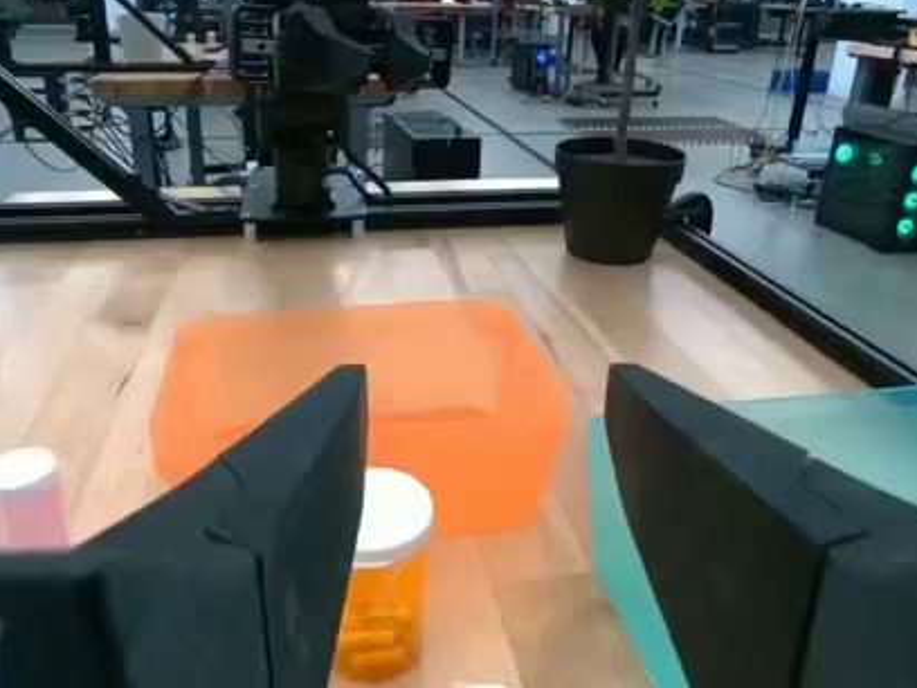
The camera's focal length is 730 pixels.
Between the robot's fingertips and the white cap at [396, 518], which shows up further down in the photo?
The white cap at [396, 518] is further down in the photo.
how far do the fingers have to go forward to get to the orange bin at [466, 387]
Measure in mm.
Something like 298 mm.
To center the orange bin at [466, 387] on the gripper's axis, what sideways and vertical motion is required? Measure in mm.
It's 10 mm to the right and 161 mm down.
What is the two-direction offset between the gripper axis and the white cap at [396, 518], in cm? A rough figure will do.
In the gripper's own frame, pointing the fingers straight at the white cap at [396, 518] calls for a shift of 2 cm to the left and 11 cm down.
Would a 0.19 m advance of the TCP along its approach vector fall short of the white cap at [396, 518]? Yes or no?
No.
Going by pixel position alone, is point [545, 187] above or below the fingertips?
In the image, point [545, 187] is above the fingertips.
